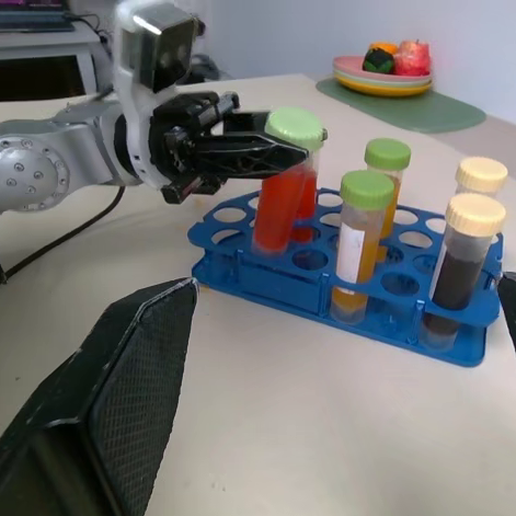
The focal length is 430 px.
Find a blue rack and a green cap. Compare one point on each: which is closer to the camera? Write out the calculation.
Blue rack: pixel (294, 282), depth ≈ 32.5 cm
Green cap: pixel (366, 188), depth ≈ 25.6 cm
Comparison: 25.6 < 32.5
Answer: green cap
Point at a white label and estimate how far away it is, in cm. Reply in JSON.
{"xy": [352, 238], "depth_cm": 27.5}
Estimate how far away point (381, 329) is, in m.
0.32
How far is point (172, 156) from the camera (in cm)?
27.9
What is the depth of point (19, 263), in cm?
37.0
